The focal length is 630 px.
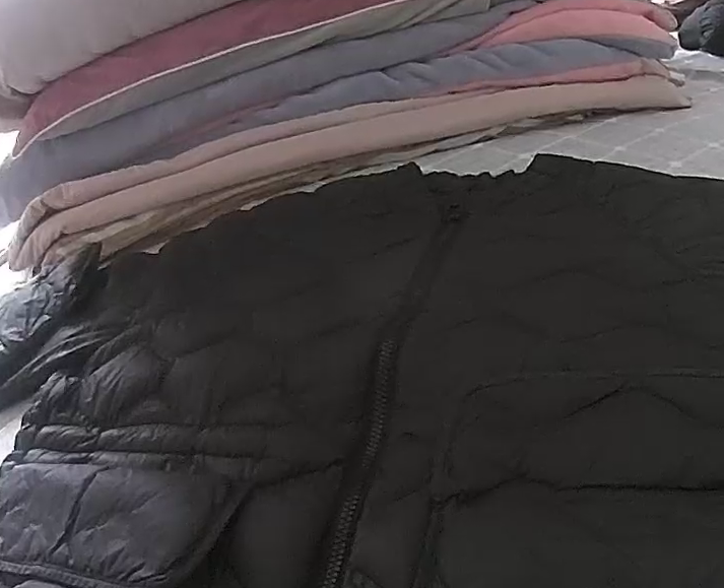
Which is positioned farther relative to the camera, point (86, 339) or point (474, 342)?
point (86, 339)

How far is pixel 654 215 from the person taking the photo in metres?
0.45

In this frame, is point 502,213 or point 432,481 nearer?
point 432,481

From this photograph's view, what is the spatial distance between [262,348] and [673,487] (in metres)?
0.27

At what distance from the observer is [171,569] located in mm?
263

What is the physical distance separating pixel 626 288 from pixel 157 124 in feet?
1.87

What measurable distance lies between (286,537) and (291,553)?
0.01 meters

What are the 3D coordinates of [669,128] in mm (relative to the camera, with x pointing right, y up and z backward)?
(334, 206, -641)

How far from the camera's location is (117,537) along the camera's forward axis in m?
0.29

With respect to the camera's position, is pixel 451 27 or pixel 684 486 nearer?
pixel 684 486

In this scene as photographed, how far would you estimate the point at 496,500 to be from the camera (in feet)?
0.85

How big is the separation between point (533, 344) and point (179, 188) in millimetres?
504

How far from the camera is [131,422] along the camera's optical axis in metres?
0.40

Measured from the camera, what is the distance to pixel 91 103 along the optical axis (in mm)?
667

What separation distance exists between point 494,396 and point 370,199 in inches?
12.19

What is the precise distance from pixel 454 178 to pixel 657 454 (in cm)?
40.0

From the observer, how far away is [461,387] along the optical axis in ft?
1.08

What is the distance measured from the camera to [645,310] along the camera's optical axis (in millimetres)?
347

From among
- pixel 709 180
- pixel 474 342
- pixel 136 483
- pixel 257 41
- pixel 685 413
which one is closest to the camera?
pixel 685 413

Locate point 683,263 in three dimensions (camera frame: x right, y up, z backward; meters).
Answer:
(0.213, 0.028, -0.383)

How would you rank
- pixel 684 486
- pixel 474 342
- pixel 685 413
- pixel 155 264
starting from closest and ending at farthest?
pixel 684 486 → pixel 685 413 → pixel 474 342 → pixel 155 264

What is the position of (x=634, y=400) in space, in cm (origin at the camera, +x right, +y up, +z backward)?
(13.3, -5.0, -28.2)

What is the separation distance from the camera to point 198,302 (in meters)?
0.49
